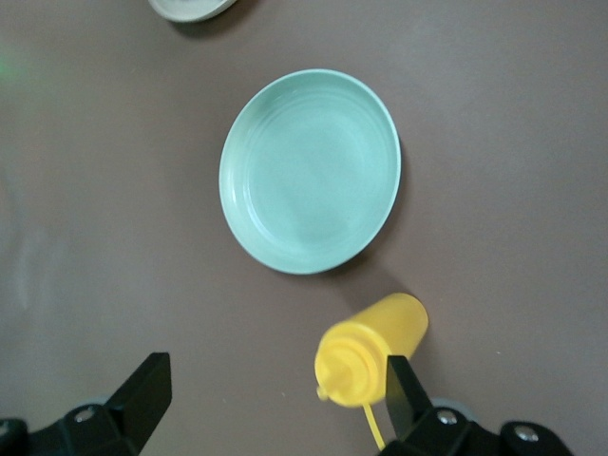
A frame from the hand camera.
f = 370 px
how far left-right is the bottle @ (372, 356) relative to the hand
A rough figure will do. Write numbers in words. Right by five centimetres
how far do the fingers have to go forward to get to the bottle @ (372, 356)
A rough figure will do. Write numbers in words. Four centimetres
